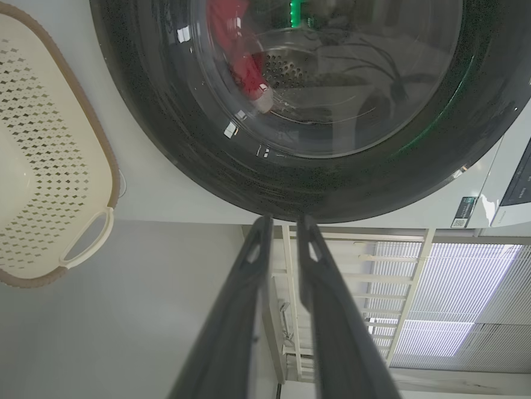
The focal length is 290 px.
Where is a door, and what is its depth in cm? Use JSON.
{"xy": [152, 116], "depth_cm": 36.5}
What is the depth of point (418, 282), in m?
1.688
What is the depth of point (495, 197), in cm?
43.8
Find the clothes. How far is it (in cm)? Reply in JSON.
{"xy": [236, 44], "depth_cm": 41.0}
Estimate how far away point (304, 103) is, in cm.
44.5
